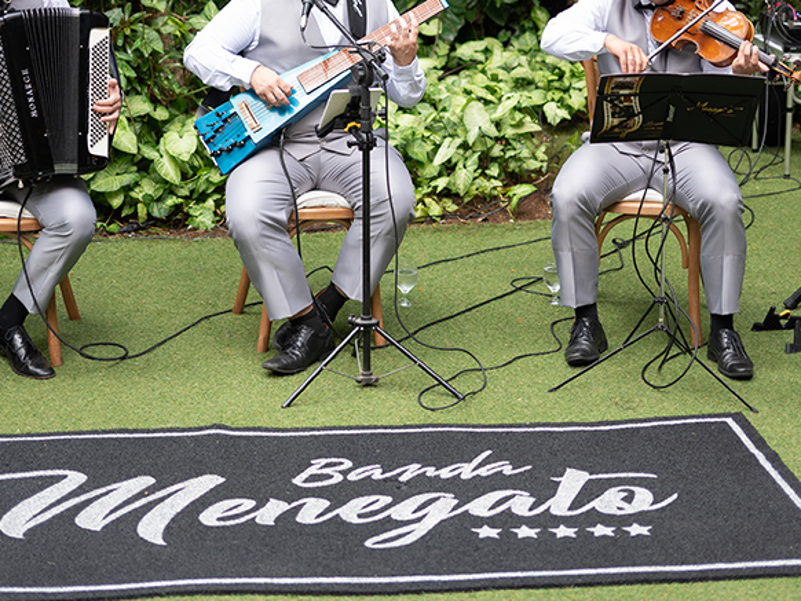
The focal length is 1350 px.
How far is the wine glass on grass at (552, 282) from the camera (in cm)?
452.0
